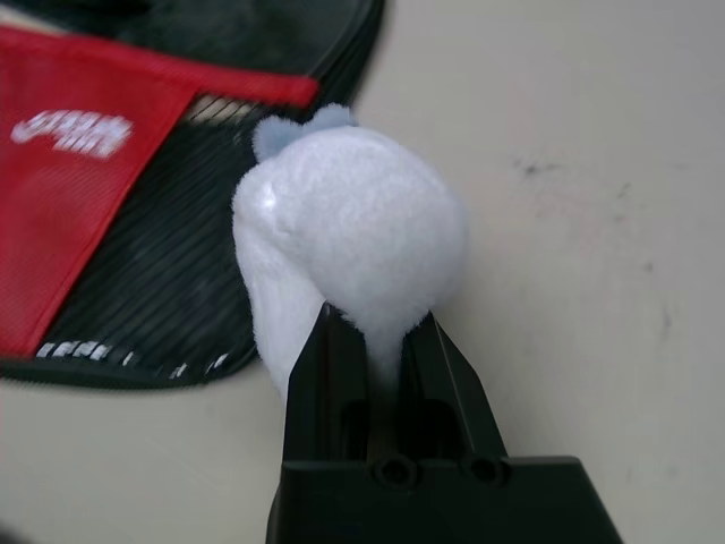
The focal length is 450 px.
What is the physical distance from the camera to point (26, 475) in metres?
0.16

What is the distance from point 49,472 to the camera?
0.16 meters

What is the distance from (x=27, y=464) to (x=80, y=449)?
0.059ft

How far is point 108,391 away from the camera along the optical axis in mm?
167

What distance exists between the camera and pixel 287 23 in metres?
0.23

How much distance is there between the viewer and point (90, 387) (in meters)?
0.17

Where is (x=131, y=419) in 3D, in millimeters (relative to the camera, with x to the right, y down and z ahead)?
(-84, 55, 165)

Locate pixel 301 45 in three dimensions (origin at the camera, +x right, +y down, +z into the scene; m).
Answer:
(-0.027, -0.113, 0.223)

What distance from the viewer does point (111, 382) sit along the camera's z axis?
0.547 ft

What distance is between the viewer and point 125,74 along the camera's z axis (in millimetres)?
203

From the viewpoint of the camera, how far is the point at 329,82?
0.713 ft

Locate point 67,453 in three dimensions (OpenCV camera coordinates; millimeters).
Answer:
(-105, 66, 160)

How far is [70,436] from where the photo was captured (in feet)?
0.53
